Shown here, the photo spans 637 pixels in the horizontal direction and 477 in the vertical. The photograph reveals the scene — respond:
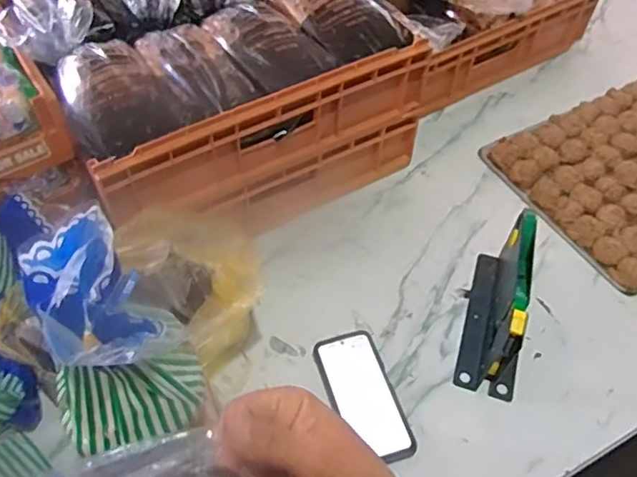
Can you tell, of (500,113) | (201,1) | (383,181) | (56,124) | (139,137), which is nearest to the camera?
(139,137)

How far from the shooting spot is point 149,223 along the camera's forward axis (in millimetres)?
671

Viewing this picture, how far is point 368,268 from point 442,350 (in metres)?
0.161

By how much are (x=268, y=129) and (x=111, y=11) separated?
31.0 centimetres

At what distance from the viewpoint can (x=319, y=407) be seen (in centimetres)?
32.3

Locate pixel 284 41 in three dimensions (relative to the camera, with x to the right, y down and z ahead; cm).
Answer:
(-4.6, -26.2, 75.2)

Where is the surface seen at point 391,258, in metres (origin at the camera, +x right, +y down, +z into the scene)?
(0.108, 0.029, 0.859)

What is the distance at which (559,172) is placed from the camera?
0.942 m

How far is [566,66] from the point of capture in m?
1.150

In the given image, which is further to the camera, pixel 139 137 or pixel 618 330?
pixel 618 330

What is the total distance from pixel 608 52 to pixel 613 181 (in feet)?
1.309

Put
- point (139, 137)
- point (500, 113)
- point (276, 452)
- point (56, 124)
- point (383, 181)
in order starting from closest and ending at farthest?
point (276, 452) < point (139, 137) < point (56, 124) < point (383, 181) < point (500, 113)

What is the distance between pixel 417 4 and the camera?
1.151m

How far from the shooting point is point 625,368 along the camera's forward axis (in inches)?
29.79

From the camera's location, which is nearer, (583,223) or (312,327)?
(312,327)

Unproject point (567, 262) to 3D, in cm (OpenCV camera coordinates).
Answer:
(36.3, 3.5, 86.0)

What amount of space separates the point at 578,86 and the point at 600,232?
1.192 feet

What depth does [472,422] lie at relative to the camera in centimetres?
71.3

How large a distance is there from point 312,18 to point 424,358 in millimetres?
492

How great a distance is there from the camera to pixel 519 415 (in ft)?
2.357

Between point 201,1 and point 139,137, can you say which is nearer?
point 139,137

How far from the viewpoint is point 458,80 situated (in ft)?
3.416

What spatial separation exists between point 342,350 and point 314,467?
1.512 ft
